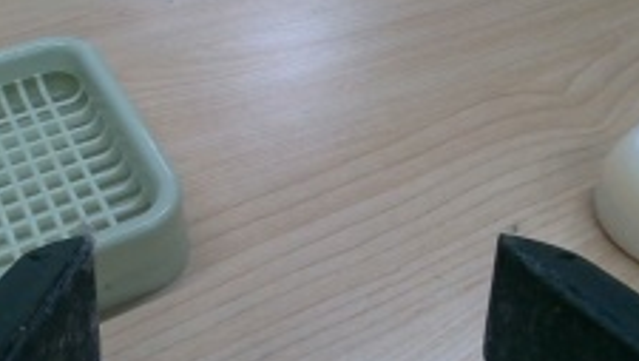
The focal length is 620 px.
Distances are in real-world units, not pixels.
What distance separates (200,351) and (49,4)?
0.762 feet

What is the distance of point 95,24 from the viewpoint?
12.86 inches

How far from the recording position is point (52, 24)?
32.2 cm

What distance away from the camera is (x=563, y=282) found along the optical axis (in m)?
0.089

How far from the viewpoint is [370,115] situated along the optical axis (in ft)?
0.979

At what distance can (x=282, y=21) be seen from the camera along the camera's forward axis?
34.6 cm

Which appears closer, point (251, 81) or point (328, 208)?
point (328, 208)

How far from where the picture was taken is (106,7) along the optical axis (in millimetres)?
339

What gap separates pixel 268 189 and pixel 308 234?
0.093 ft

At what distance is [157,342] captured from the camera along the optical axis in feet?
0.661

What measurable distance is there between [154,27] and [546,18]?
0.713ft

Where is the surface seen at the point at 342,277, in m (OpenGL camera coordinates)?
(0.008, -0.036, -0.231)

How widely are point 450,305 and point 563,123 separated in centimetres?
12.7

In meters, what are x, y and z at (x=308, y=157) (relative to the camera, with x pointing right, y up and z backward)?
(-0.006, 0.009, -0.273)

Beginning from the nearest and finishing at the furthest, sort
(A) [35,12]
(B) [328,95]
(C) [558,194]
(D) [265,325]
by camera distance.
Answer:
(D) [265,325] → (C) [558,194] → (B) [328,95] → (A) [35,12]

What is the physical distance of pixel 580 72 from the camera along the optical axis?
1.119 ft

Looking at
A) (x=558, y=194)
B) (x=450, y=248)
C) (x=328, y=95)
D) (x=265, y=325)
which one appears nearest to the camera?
(x=265, y=325)

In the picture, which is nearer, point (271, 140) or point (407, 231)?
point (407, 231)

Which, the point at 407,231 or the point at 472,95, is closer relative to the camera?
the point at 407,231

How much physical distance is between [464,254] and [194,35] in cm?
18.0

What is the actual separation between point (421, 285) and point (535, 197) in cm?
7.2

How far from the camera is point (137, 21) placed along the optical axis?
33.2cm

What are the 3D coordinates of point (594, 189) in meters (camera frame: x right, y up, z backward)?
(0.109, -0.004, -0.267)
